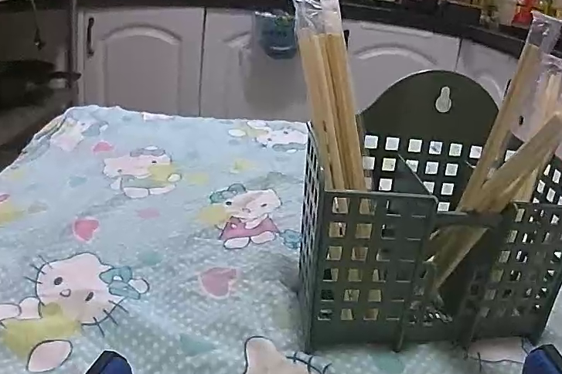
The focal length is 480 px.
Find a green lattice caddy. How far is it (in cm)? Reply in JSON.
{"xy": [366, 277], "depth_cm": 27.1}
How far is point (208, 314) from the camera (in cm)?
30.0
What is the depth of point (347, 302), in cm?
27.8
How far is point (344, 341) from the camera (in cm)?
29.3
